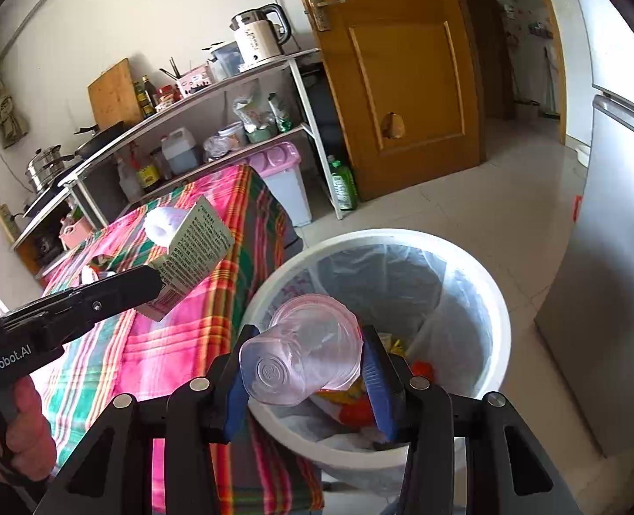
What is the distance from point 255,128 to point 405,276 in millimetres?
1074

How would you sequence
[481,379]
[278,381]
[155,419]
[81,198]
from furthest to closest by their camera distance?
[81,198] > [481,379] > [278,381] > [155,419]

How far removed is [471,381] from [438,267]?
125 mm

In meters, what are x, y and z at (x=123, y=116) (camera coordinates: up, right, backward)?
(0.721, -0.960, -0.946)

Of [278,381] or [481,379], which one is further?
[481,379]

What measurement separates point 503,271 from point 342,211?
731 mm

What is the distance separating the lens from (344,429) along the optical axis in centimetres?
26.3

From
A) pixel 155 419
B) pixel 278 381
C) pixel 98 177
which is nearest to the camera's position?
pixel 155 419

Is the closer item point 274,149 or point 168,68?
point 168,68

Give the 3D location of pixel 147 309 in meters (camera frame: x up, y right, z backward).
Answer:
(-0.029, -0.097, -0.130)

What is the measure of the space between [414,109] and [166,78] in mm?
1209

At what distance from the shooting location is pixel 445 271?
0.26m

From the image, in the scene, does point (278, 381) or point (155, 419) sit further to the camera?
point (278, 381)

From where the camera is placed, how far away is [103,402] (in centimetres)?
15.3

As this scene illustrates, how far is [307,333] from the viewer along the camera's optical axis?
4.01 inches

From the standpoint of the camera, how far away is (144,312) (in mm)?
129

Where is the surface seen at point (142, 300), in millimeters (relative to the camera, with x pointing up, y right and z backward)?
(-21, -90, -116)

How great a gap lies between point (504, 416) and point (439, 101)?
1.33m

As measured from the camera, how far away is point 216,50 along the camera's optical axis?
80.9 centimetres

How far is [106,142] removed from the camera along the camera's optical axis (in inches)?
32.49

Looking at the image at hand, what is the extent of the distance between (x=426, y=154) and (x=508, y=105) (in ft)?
5.64

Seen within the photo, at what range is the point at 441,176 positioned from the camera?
1.24 m

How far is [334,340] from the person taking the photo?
102mm
